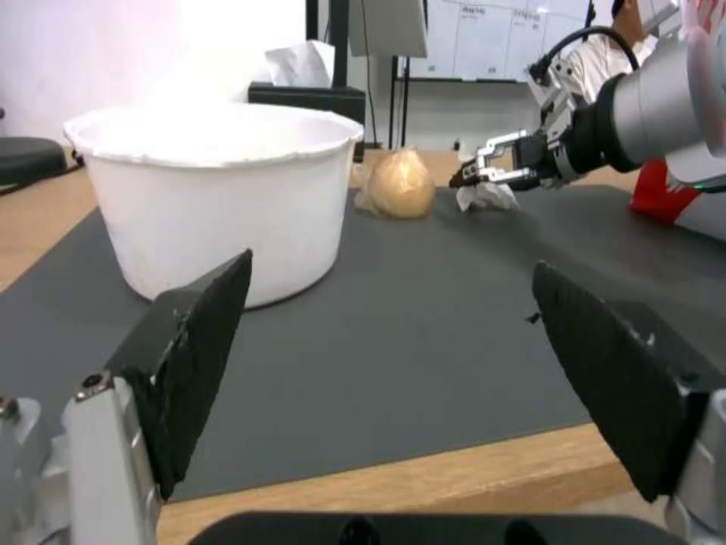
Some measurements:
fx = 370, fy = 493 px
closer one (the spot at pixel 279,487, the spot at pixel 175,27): spot at pixel 279,487
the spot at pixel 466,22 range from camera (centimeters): 268.8
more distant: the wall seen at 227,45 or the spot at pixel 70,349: wall seen at 227,45
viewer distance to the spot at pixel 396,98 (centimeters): 269.8
